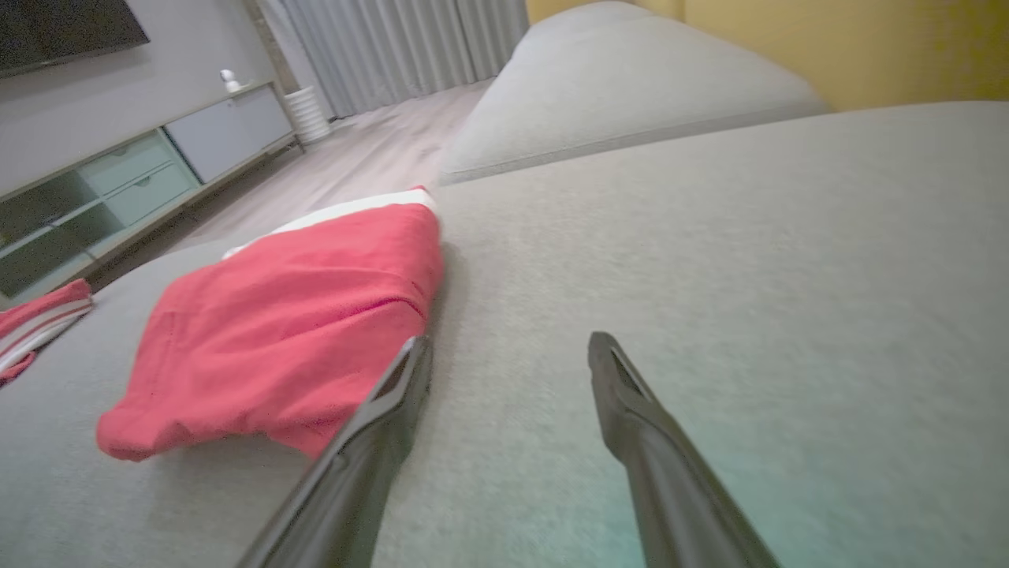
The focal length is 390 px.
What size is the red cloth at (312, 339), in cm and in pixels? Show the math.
Physical size ≈ 16.0 cm
Edges: (126, 390), (428, 309)
Apparent size = √((428 - 126)² + (390 - 309)²) = 313 px
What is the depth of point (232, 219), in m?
1.963
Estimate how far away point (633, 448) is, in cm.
7.9
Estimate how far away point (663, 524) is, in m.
0.064
